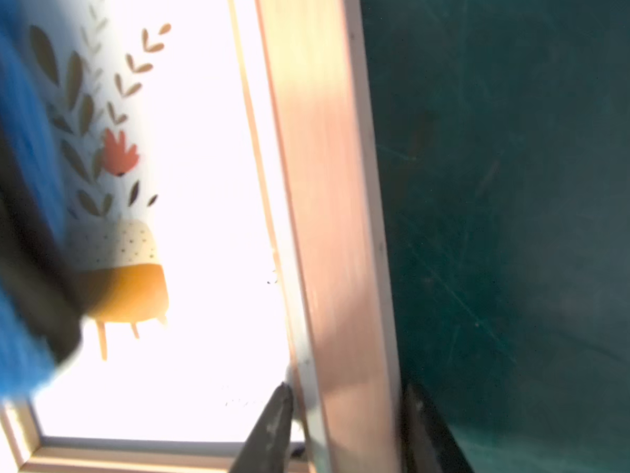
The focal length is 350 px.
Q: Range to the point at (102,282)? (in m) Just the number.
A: 0.104
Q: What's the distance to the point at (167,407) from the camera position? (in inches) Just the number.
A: 4.3
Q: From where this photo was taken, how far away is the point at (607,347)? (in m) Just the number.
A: 0.083
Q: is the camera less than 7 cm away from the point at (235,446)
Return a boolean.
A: False
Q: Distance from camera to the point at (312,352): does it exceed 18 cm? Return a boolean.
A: False
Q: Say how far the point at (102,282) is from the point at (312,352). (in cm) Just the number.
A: 6.5
